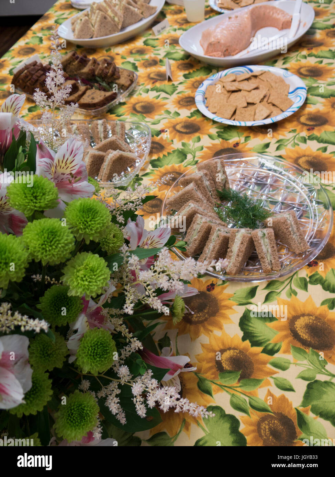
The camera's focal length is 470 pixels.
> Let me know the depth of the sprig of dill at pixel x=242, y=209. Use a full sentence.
The distance from the camera to the sprig of dill at pixel x=242, y=209 is 85.6 cm.
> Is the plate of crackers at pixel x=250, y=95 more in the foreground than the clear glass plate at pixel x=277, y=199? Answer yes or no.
No
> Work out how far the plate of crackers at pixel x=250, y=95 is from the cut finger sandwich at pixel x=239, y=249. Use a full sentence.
Measured point to point, the plate of crackers at pixel x=250, y=95 and the cut finger sandwich at pixel x=239, y=249 are 48.5 cm apart.
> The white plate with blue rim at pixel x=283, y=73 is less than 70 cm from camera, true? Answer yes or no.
No
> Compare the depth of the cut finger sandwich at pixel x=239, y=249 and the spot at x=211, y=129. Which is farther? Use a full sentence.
Of the cut finger sandwich at pixel x=239, y=249 and the spot at x=211, y=129, the one sitting further away is the spot at x=211, y=129.
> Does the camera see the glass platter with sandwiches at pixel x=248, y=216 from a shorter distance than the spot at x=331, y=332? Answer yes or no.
No
